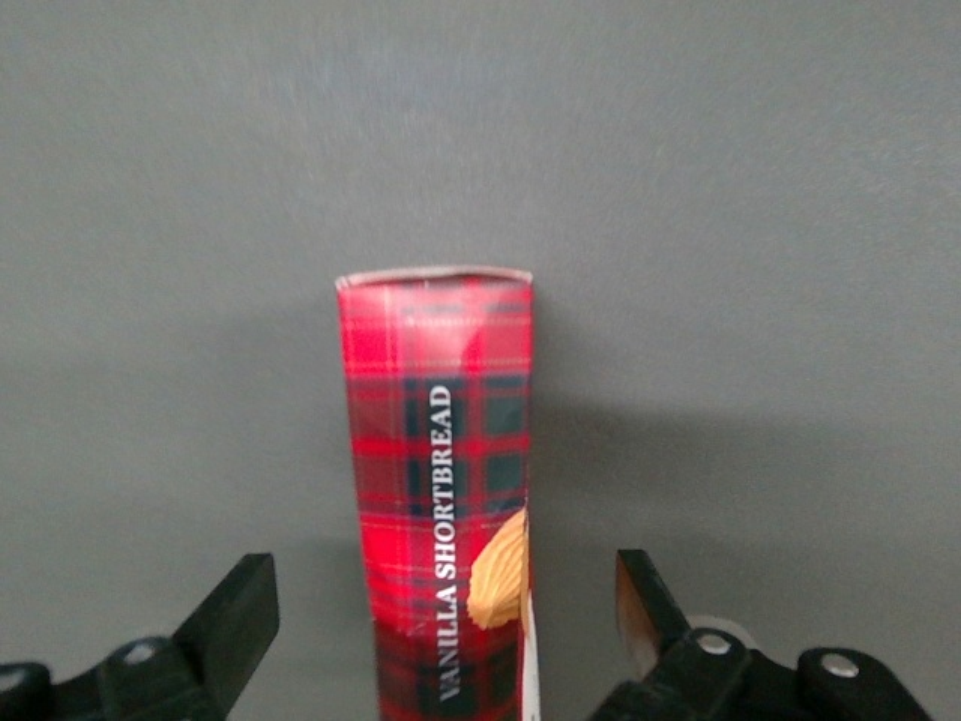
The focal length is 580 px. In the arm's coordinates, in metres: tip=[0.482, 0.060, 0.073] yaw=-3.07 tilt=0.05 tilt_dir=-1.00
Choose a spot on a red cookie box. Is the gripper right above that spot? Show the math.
Red cookie box: pixel (439, 481)
Spot straight below the gripper: (441, 554)
Gap right in the picture ≈ 0.003 m
Gap up in the picture ≈ 0.032 m
Picture right, in the arm's axes = (cos(yaw), sin(yaw)) = (cos(-3.07), sin(-3.07)) = (-0.997, -0.072)
Picture up, in the arm's axes = (-sin(yaw), cos(yaw)) = (0.072, -0.997)
Move = gap right * picture right + gap up * picture up = 0.003 * (-0.997, -0.072) + 0.032 * (0.072, -0.997) = (-0.001, -0.032) m
Goal = tip + move = (0.482, 0.060) + (-0.001, -0.032) = (0.481, 0.028) m
Length of the move = sqrt((-0.001)^2 + (-0.032)^2) = 0.032 m
Lined up (within 0.02 m)? 0.032 >= 0.02, so no
